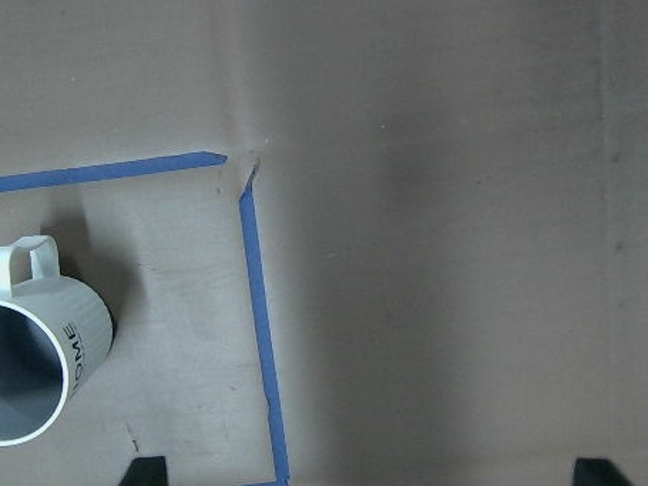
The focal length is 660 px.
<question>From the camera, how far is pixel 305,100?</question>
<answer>Pixel 305,100 sits about 43.1 centimetres away.</answer>
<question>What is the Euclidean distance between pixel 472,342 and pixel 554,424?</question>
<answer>It comes to 8.5 centimetres.</answer>
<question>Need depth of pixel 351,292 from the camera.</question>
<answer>Somewhere near 45.2 centimetres.</answer>
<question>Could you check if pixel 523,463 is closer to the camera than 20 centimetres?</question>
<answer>no</answer>
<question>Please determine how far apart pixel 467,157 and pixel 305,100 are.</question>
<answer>I get 11.3 centimetres.</answer>
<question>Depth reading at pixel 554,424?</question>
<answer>I'd say 47.0 centimetres.</answer>
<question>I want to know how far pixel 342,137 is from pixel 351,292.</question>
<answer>I get 10.5 centimetres.</answer>
